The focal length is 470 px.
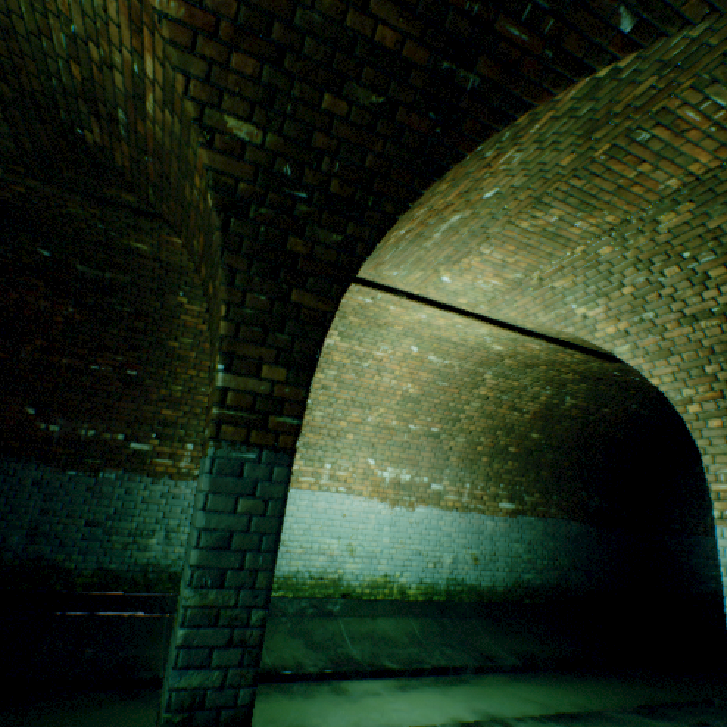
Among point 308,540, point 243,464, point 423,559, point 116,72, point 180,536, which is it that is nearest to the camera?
point 243,464

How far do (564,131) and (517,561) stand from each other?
7.94 metres

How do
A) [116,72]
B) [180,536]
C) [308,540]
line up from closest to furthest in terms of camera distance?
[116,72] < [180,536] < [308,540]

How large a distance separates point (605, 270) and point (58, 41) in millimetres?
4800

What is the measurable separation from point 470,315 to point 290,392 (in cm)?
420

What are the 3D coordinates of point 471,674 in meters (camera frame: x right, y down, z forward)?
(1.55, 4.47, 6.36)

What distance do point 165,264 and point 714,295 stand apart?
598cm

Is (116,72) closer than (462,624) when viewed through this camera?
Yes

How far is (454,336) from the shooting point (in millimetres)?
6976

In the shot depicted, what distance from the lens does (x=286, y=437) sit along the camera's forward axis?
264 centimetres

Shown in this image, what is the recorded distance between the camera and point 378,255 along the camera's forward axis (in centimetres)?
412

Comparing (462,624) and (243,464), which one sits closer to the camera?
(243,464)

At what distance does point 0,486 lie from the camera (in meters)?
6.12

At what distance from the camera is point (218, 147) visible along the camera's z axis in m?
2.54

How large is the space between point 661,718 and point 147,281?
8.04 meters

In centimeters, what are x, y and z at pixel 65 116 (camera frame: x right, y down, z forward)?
(-220, -180, 372)

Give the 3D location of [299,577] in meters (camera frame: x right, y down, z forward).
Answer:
(-1.01, 3.40, 7.22)

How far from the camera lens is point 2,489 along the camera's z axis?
20.1 feet

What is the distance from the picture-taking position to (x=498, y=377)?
8205 millimetres

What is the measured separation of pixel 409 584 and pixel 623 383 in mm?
5144

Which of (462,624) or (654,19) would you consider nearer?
(654,19)

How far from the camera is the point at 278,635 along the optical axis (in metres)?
6.42

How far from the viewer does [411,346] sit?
746 cm
